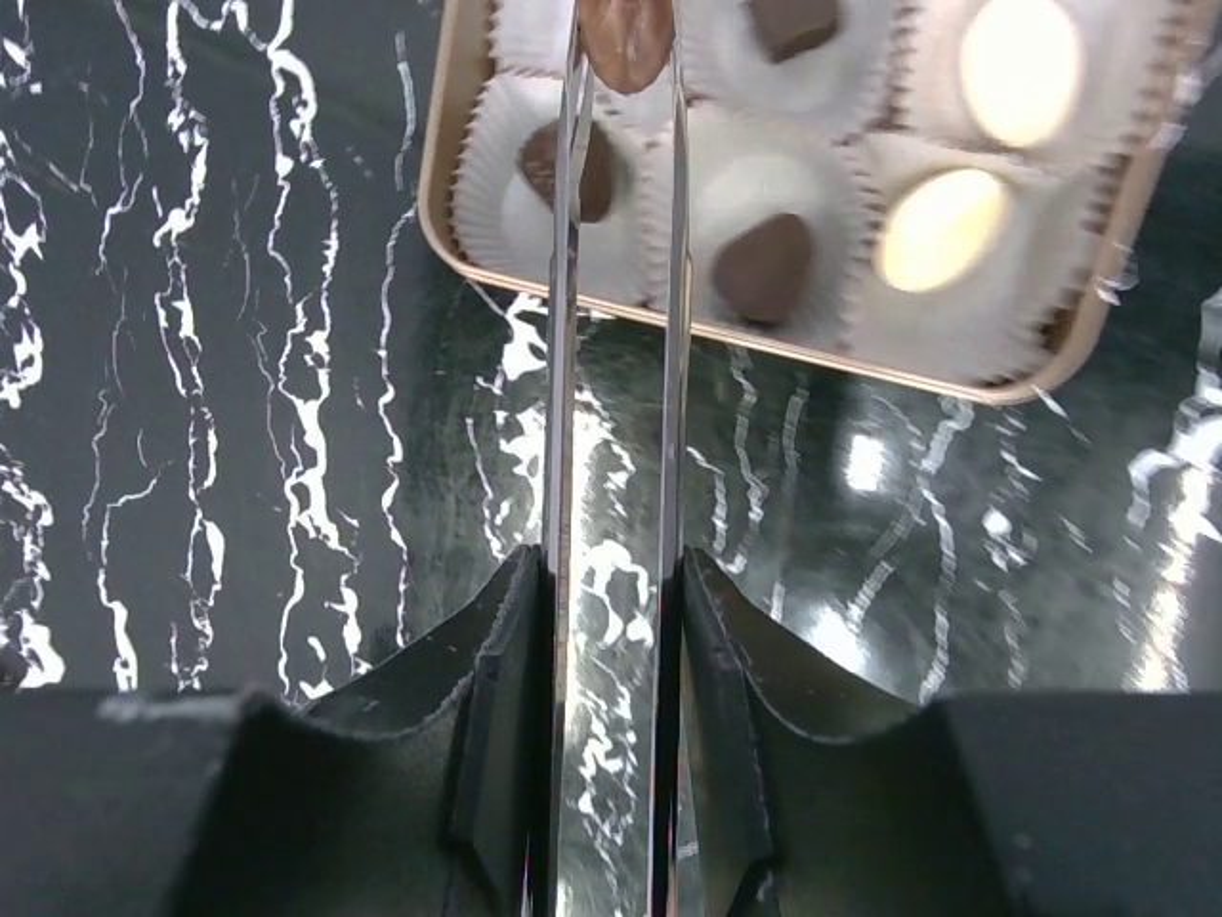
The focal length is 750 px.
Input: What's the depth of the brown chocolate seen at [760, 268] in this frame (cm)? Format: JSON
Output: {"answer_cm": 23}
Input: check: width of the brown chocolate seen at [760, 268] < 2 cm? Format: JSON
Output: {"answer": false}
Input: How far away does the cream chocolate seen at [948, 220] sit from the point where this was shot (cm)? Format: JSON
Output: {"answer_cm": 22}
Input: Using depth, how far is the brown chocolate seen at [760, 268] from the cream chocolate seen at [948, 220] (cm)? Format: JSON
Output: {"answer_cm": 6}
